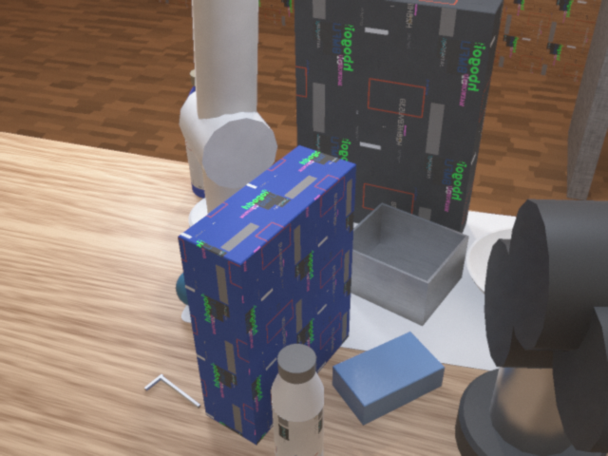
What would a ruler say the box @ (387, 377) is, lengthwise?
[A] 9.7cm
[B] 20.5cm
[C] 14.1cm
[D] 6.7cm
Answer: A
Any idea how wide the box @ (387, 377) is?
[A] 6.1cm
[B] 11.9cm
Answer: A
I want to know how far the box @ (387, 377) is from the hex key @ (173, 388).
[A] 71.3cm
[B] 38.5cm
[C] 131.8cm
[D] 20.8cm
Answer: D
